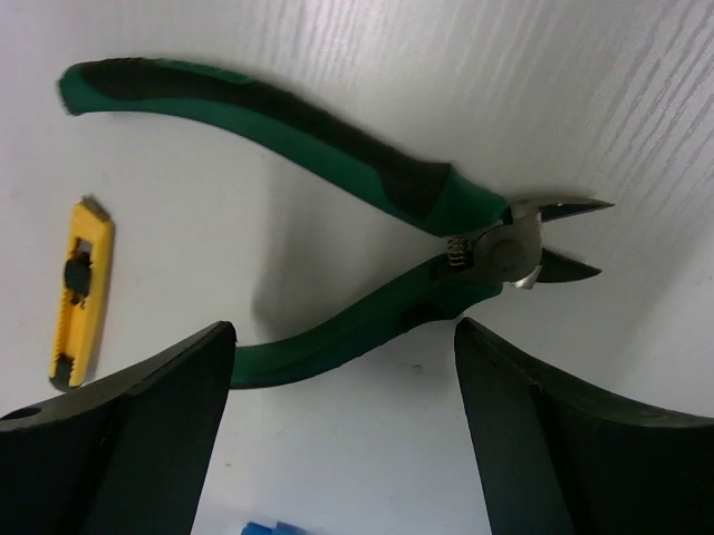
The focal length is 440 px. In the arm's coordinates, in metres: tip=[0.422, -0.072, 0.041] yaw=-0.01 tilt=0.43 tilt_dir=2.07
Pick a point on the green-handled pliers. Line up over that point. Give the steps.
Green-handled pliers: at (494, 236)
Where the gripper would land: (343, 327)
Offset right in the picture ≈ 0.045 m
Offset up in the picture ≈ 0.039 m
Picture right, in the arm's axes = (cos(yaw), sin(yaw)) = (cos(-0.01), sin(-0.01)) = (1.000, -0.010)
Picture up, in the arm's axes = (-sin(yaw), cos(yaw)) = (0.010, 1.000)
Move = offset right × picture right + offset up × picture up = 0.045 × (1.000, -0.010) + 0.039 × (0.010, 1.000) = (0.045, 0.039) m
New position = tip + move = (0.422, -0.072) + (0.045, 0.039) = (0.467, -0.033) m
Length of the move = √(0.045² + 0.039²) = 0.060 m
Lined up before moving (within 0.02 m)? 0.060 ≥ 0.02, so no
